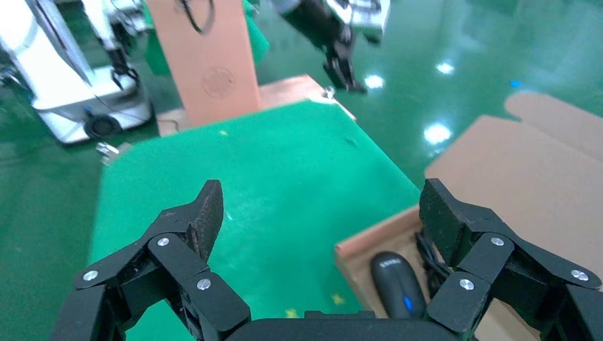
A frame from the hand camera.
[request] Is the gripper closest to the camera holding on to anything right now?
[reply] It doesn't appear to be gripping anything, as its jaws are spread wide apart.
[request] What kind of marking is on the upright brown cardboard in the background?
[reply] A faint round mark
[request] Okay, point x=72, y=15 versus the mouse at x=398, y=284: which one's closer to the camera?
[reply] I'd say the mouse at x=398, y=284.
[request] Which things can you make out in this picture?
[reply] I can see a black gripper, an open cardboard box with a dark mouse and a black cable, a green-topped table, and other robot equipment on a shiny green floor.
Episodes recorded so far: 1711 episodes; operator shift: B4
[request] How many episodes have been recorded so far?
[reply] So far, 1711 episodes have been recorded.
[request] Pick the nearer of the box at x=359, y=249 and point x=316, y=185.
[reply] Looks like the box at x=359, y=249.
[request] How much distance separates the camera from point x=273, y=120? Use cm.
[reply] Roughly 77.5 centimetres.
